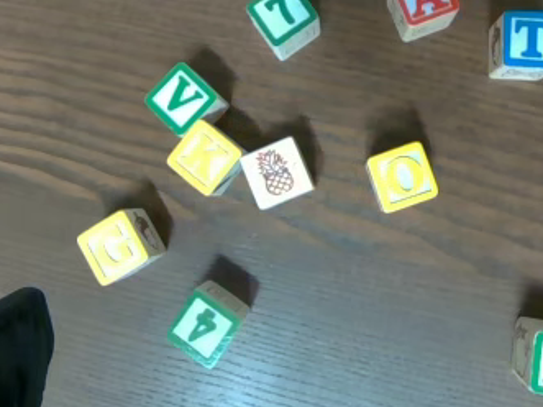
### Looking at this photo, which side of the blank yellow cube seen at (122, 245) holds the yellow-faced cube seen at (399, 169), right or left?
Right

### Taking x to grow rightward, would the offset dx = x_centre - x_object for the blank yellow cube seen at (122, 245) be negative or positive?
Positive

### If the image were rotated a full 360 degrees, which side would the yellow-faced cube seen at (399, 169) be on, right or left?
Right

